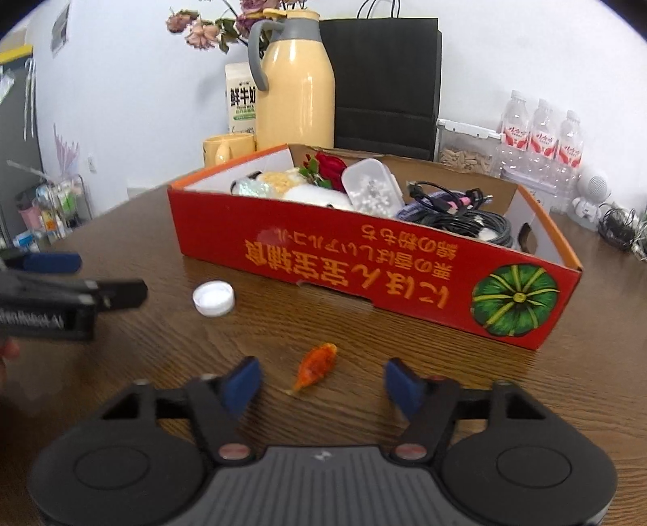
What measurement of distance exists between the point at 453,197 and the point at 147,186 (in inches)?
48.55

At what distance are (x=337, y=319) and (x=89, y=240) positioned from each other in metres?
0.37

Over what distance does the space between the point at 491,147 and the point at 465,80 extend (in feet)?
0.67

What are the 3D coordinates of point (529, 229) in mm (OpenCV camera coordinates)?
(204, -62, 243)

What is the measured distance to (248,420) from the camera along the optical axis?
144mm

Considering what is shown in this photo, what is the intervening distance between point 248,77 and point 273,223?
502 millimetres

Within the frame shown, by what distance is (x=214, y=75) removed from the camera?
67.7cm

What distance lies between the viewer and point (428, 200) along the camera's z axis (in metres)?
0.23

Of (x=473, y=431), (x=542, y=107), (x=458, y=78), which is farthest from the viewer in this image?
(x=458, y=78)

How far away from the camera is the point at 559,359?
0.17 m

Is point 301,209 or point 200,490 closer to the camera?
point 200,490

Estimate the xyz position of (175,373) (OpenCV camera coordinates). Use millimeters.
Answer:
(-91, 49, 165)

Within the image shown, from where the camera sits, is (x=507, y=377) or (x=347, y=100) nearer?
(x=507, y=377)

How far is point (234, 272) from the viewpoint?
0.830 feet

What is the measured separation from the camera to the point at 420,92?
43.2 centimetres

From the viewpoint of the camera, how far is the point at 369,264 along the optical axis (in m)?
0.20

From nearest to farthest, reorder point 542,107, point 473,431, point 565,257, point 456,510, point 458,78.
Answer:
point 456,510, point 473,431, point 565,257, point 542,107, point 458,78

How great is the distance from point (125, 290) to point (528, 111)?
0.70 meters

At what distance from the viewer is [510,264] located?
0.15 meters

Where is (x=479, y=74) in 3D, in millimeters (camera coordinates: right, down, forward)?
(324, -453, 440)

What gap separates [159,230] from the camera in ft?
1.09

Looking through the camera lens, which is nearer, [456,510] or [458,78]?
[456,510]

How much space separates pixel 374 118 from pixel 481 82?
25.9 cm
